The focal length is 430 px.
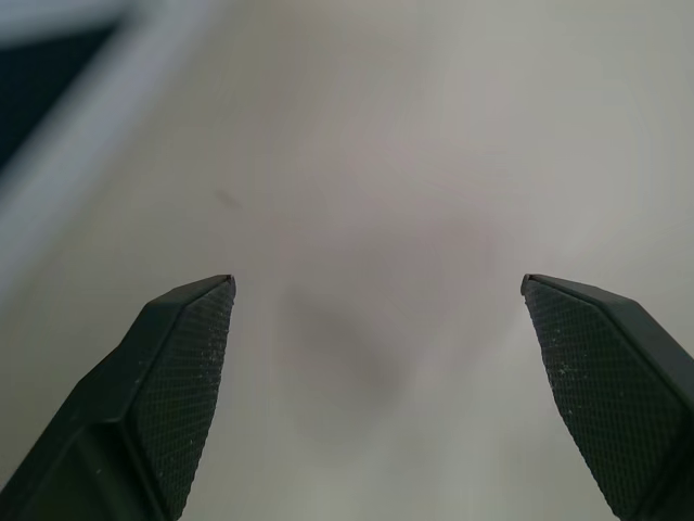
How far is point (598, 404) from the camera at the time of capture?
7.2 centimetres

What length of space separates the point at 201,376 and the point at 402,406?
6.8 cm

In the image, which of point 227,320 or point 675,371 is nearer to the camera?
point 675,371

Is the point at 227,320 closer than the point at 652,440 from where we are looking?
No

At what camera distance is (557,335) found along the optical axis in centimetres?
8.7

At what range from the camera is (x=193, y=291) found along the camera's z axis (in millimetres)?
83

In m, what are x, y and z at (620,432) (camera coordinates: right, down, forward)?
(0.044, 0.027, 0.067)

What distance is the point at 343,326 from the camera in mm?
132

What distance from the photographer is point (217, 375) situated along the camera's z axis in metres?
0.087

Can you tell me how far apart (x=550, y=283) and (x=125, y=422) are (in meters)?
0.083

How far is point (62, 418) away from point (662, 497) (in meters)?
0.084

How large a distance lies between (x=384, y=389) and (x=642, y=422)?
74 millimetres

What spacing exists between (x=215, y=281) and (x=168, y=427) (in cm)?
3.5

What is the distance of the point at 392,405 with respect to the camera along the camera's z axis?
0.125 metres

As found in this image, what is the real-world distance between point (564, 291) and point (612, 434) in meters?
0.028

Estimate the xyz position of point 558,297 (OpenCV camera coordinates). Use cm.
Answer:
(4.4, 0.8, 8.6)

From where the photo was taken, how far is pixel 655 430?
0.198 ft

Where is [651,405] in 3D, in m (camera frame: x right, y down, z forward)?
(0.045, 0.021, 0.061)

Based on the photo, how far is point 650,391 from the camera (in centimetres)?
6.1

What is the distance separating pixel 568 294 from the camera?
83 mm
